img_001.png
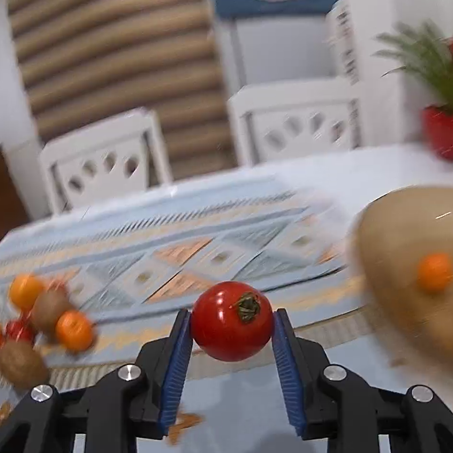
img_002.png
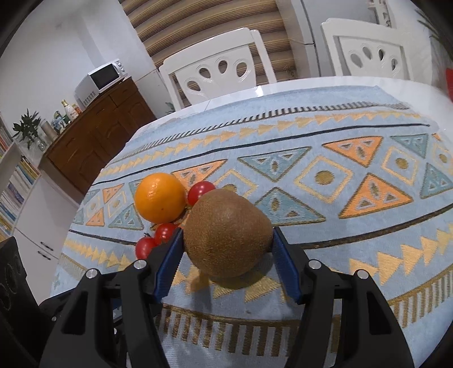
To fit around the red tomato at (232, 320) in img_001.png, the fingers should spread 32 mm.
